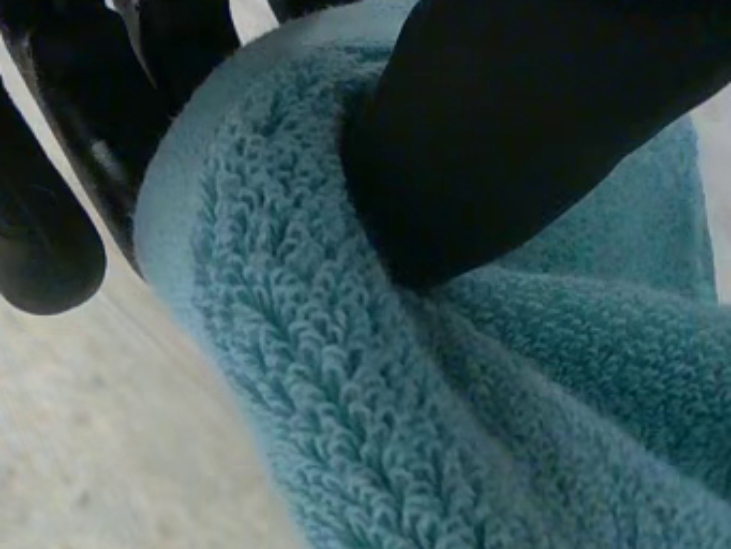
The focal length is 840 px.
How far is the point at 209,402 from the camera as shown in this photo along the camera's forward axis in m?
0.661

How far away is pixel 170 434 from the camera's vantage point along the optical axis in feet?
2.114

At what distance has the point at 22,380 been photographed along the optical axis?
2.074ft

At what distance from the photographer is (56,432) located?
62.5 centimetres

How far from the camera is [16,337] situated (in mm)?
643

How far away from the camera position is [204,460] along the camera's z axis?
2.109 ft

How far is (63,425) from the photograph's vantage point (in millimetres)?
628

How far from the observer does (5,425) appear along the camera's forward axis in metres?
0.618
